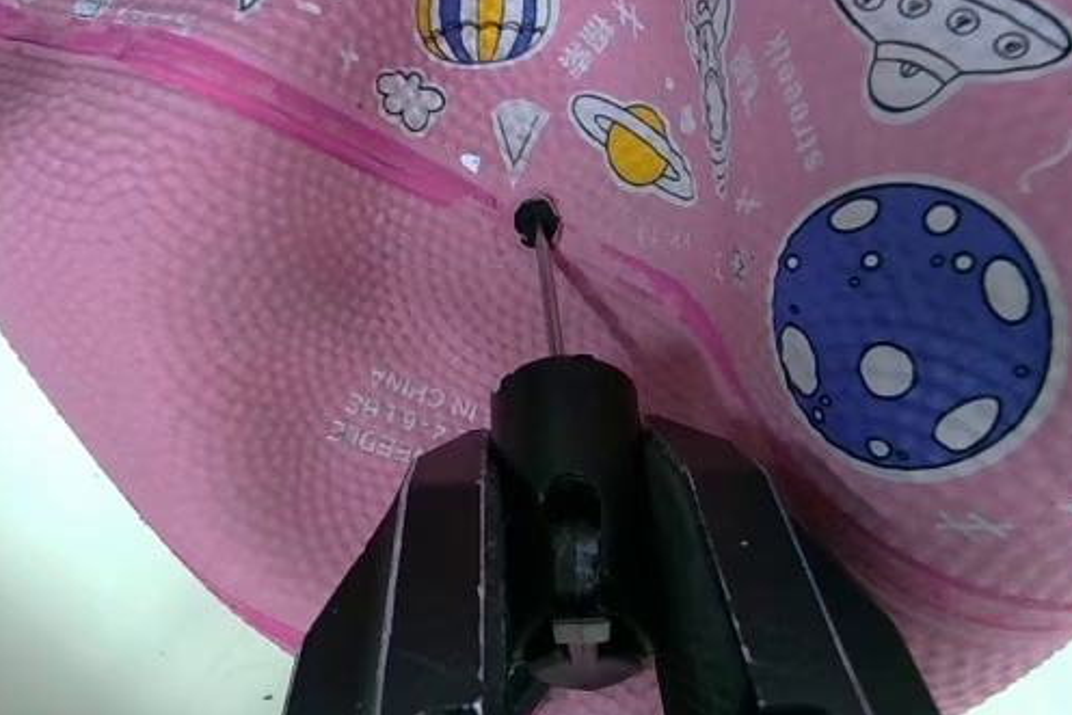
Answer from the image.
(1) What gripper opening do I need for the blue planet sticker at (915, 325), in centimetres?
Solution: 2.5 centimeters.
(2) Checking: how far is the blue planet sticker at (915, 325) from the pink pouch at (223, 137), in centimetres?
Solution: 7.5 centimeters.
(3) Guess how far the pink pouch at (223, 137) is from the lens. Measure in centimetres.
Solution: 9.7 centimeters.
